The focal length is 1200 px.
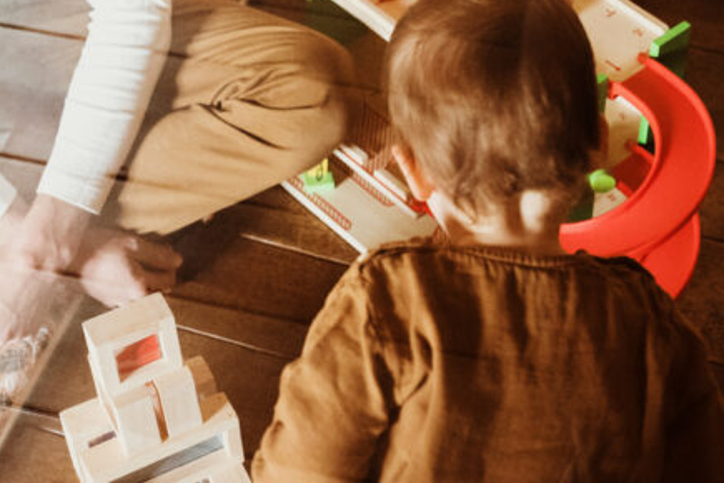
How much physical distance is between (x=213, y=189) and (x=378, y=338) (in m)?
0.43

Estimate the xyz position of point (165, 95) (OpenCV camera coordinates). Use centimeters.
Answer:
(-18, -14, 112)

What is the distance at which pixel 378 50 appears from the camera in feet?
3.60

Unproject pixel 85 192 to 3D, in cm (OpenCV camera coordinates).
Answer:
(-24, -4, 106)

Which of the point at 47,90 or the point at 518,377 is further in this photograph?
the point at 47,90

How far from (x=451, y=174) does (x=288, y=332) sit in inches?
12.0

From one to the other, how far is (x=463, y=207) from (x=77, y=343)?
0.53 metres

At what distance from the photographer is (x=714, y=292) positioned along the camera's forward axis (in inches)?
52.4

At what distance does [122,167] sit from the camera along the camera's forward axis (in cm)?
110

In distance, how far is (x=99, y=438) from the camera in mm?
1263

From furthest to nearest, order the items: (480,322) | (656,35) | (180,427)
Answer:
(180,427) → (656,35) → (480,322)

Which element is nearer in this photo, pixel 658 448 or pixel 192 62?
pixel 658 448

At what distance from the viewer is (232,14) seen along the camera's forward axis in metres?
1.03

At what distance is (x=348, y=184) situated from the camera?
1.23 meters

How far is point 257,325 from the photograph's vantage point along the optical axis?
108cm

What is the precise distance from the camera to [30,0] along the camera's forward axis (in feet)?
3.39

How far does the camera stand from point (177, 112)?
1.14m

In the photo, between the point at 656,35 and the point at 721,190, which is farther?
the point at 721,190

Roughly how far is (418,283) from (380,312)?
3 cm

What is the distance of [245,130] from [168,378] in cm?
26

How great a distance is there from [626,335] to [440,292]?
14 centimetres

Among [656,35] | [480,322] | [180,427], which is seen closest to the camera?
[480,322]

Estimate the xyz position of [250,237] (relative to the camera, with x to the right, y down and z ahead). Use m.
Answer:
(-0.11, 0.00, 1.16)
